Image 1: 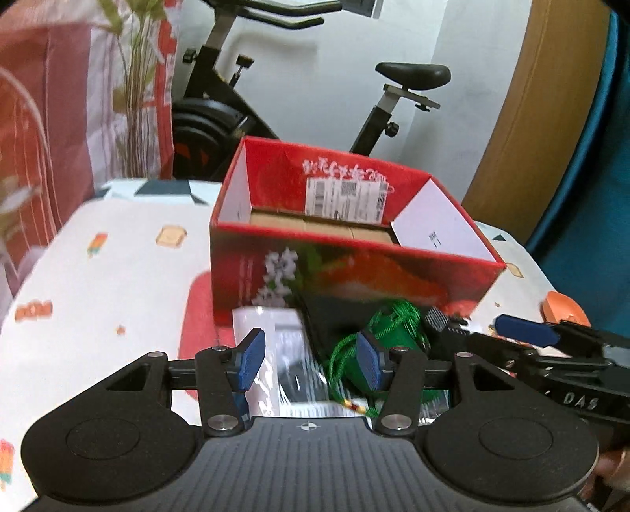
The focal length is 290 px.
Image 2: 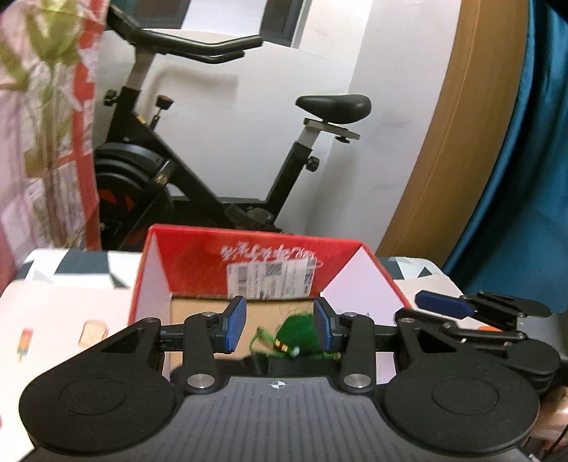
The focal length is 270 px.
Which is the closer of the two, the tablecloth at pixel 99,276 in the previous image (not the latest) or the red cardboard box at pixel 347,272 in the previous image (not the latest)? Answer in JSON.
{"answer": "red cardboard box"}
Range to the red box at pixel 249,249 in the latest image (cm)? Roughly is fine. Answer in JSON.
{"answer_cm": 35}
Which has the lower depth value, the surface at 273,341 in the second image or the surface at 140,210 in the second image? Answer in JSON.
{"answer": "surface at 273,341 in the second image"}
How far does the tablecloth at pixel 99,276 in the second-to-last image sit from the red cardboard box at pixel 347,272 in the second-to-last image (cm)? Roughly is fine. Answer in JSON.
{"answer_cm": 30}
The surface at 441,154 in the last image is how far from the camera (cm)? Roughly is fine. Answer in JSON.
{"answer_cm": 58}
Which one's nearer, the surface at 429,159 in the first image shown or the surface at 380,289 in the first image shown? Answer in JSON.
{"answer": "surface at 380,289 in the first image shown"}
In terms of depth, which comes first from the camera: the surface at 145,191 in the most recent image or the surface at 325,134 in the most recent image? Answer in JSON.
{"answer": "surface at 145,191 in the most recent image"}
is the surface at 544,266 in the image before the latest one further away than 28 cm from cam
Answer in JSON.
{"answer": true}
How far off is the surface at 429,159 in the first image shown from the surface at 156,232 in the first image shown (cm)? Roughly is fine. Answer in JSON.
{"answer_cm": 98}
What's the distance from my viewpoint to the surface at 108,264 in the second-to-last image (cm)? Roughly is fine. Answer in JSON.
{"answer_cm": 32}
